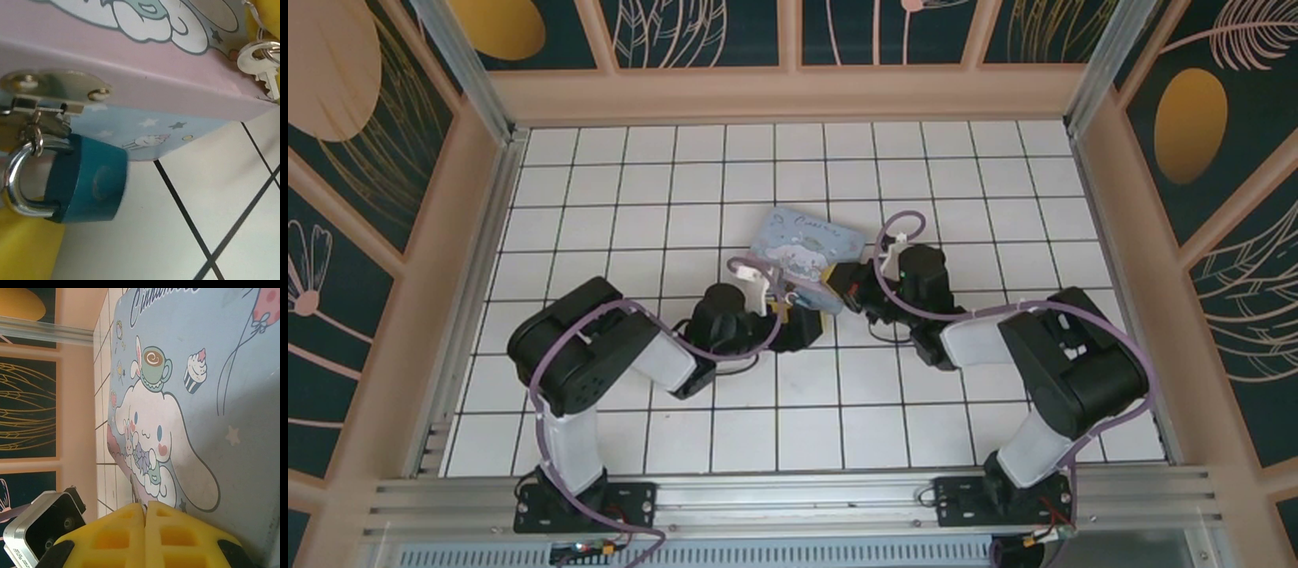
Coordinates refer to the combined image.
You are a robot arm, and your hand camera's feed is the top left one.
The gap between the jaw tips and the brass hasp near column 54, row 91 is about 5.7 cm.
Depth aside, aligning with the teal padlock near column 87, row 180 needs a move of 2.6 cm left and 1.8 cm up.
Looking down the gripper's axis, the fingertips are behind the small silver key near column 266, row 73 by 1.5 cm.
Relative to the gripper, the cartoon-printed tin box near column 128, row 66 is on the left.
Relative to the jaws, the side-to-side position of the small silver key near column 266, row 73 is 2.6 cm right.
